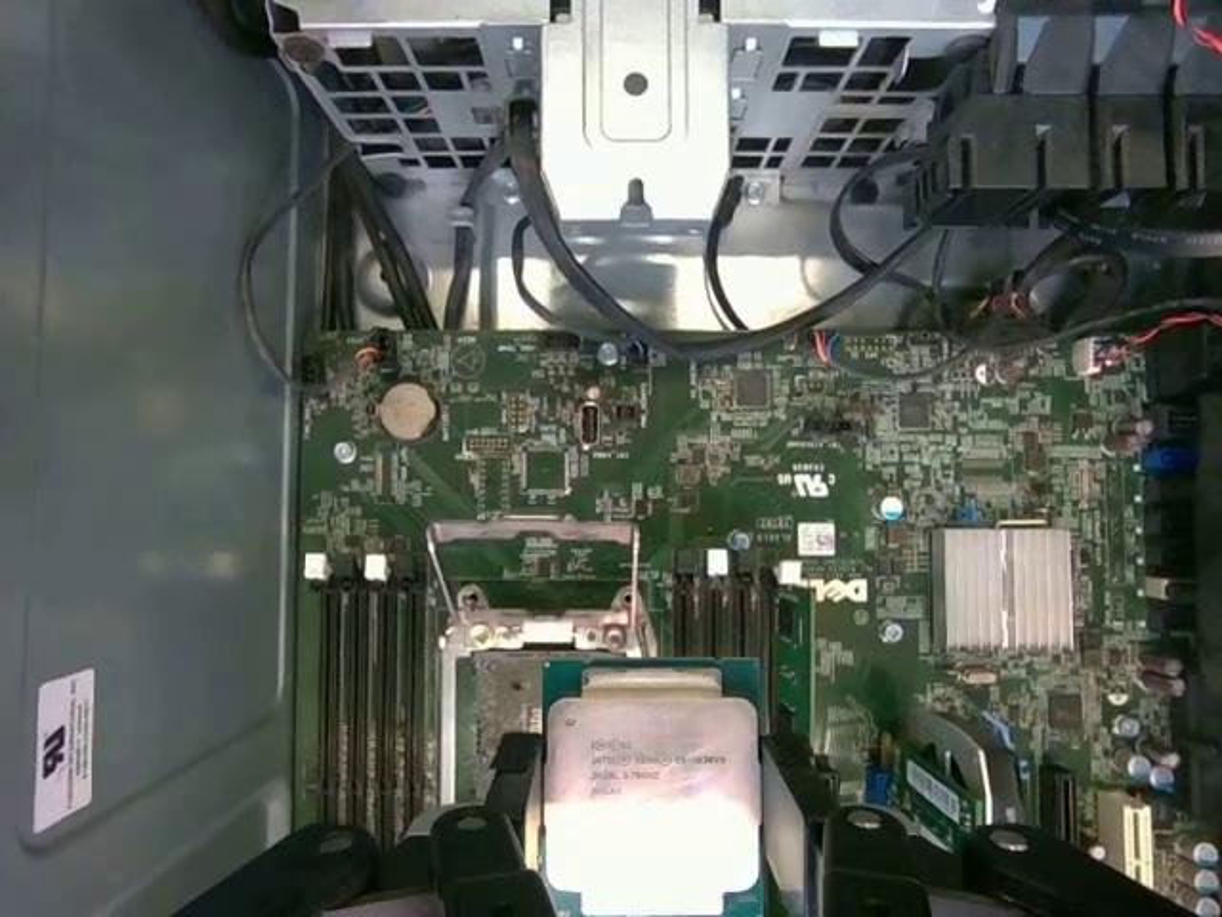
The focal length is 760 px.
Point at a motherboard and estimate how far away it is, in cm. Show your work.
Position in the image: (919, 545)
Opposite edges: (305, 584), (1141, 593)
Size in the image = √((1141 − 305)² + (593 − 584)²) = 836 px
Real size ≈ 29.2 cm
Depth = focal length × real size / size in the image = 760 × 29.2 / 836 = 26.5 cm
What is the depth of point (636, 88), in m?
0.194
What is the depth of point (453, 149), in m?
0.268
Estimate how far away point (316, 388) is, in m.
0.259
